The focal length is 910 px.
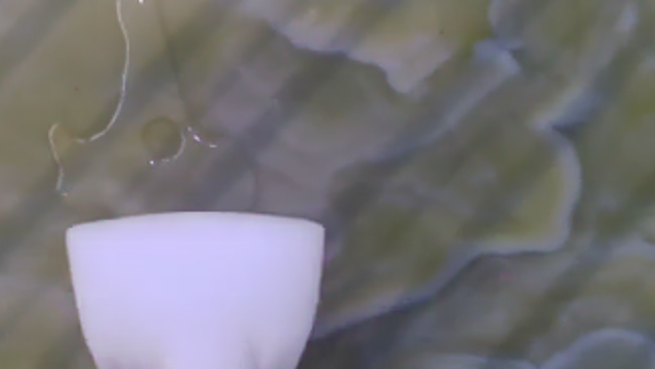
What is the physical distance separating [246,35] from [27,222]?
0.10 metres

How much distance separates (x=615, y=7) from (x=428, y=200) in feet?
0.32

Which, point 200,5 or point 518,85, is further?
point 518,85

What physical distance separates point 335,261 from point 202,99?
0.07m

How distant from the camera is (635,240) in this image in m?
0.35

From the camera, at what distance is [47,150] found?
0.964ft

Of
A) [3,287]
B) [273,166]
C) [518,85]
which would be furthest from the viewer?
[518,85]

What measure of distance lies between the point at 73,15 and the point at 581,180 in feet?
0.62

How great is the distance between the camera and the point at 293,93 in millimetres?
314

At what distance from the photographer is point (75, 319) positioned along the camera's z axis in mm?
297

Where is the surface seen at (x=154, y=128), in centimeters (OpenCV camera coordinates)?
(-5.8, -1.9, 30.3)

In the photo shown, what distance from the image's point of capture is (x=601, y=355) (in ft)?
1.13

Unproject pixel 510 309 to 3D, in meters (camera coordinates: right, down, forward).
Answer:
(0.065, 0.045, 0.336)

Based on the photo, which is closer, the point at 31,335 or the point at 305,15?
the point at 31,335

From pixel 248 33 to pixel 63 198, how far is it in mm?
84

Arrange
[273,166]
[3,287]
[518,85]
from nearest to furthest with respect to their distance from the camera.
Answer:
[3,287]
[273,166]
[518,85]

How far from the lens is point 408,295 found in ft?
1.07

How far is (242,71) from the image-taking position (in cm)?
31.0

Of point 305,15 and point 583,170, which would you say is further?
point 583,170

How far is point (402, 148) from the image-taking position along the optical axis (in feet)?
1.06

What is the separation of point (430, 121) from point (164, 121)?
93 mm

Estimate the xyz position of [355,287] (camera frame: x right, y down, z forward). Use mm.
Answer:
(10, 36, 321)

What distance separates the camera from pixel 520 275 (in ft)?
1.10
